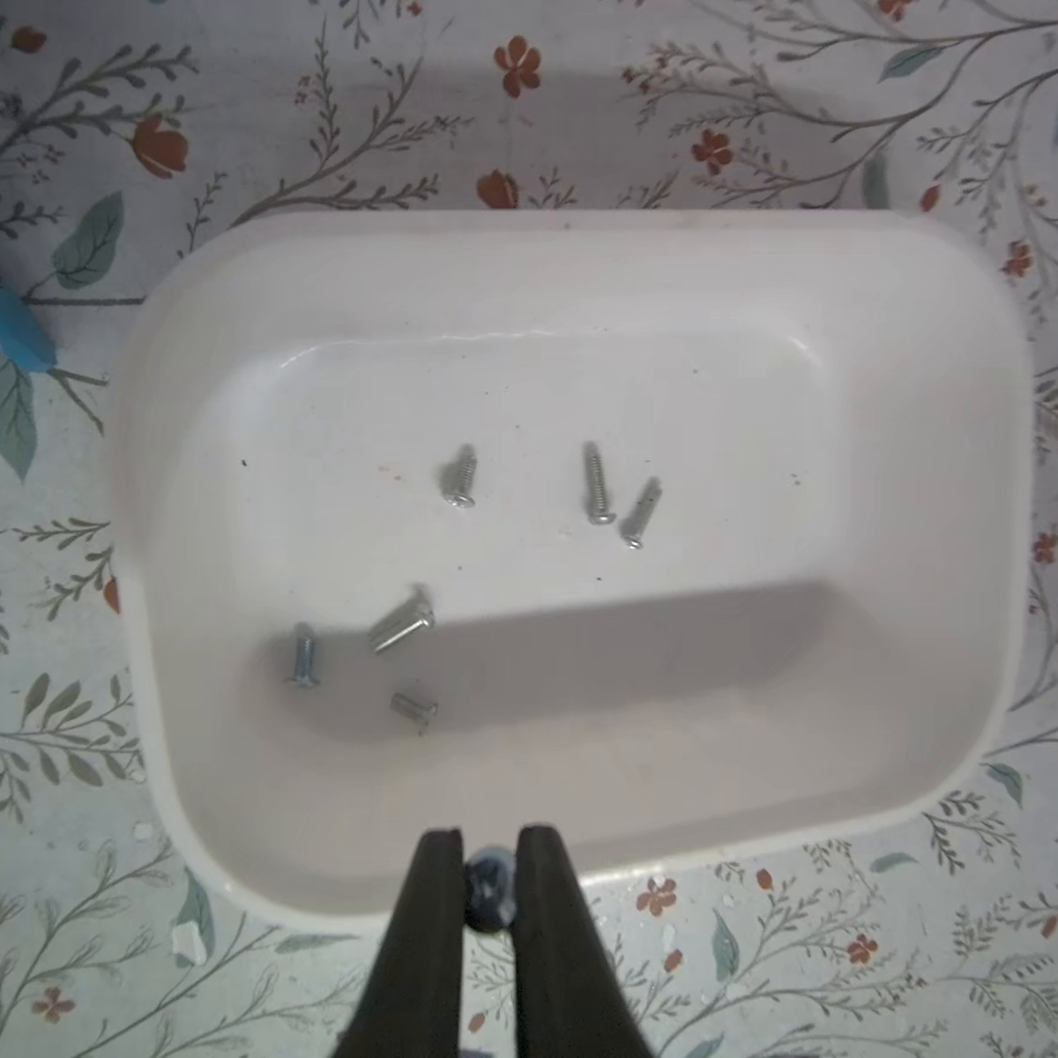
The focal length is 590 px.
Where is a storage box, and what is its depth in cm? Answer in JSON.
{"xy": [977, 457], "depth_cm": 18.4}
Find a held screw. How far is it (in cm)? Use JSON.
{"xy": [489, 894], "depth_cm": 7.5}
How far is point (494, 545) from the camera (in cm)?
20.3
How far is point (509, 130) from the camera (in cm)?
19.3
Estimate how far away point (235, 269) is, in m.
0.136
